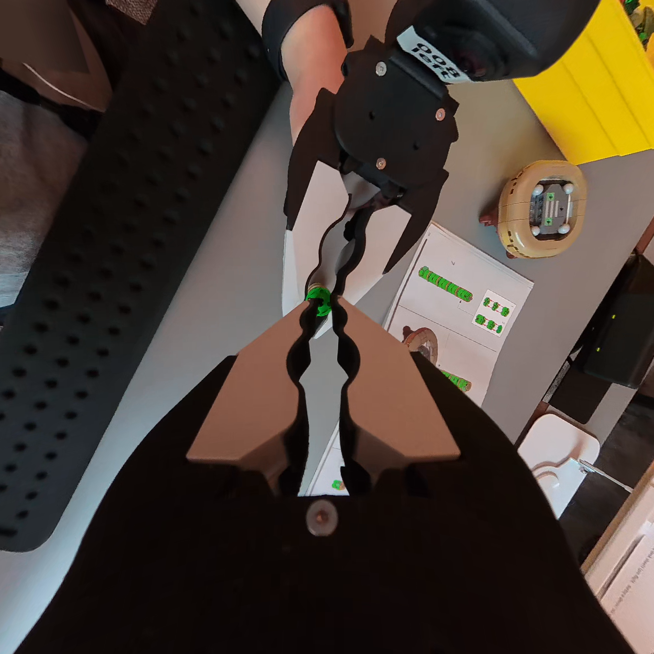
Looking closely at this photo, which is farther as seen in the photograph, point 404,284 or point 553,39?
point 404,284

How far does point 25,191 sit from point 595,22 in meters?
0.478

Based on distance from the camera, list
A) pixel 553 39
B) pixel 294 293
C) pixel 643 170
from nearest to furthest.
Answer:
pixel 553 39 < pixel 294 293 < pixel 643 170

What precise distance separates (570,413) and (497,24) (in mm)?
532

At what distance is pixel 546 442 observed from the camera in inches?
16.74

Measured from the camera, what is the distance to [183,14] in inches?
8.29

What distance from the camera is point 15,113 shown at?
20.0 cm

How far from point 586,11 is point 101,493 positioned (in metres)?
0.453

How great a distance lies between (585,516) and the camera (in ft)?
5.512

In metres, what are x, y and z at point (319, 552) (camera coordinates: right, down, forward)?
(-0.001, 0.038, 0.046)

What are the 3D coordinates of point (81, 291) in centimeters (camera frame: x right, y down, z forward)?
(-20.5, -3.0, 23.0)

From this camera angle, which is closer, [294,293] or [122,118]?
[294,293]

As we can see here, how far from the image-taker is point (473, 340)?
0.358 meters

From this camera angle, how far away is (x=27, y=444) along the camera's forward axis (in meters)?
0.242

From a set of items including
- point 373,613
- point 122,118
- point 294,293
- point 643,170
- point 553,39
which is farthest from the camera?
point 643,170

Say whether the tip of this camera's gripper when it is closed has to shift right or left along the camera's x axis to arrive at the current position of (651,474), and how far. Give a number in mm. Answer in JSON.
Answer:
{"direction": "right", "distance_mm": 343}

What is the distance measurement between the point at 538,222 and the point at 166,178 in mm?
362

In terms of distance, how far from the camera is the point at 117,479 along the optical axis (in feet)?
0.198

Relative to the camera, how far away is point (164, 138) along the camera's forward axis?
22.3 cm

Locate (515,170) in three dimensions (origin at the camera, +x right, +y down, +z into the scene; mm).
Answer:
(225, -187, 327)

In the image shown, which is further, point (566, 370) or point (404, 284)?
point (566, 370)

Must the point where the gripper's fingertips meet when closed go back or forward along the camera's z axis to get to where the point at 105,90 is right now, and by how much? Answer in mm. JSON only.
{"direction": "forward", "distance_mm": 108}

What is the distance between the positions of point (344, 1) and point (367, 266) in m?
0.179

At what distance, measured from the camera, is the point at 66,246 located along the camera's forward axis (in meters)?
0.221

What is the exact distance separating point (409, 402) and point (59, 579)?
44.7 cm

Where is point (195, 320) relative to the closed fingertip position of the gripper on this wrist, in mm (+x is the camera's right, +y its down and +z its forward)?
(-131, 7, 122)

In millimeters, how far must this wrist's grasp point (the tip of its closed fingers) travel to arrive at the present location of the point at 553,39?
122
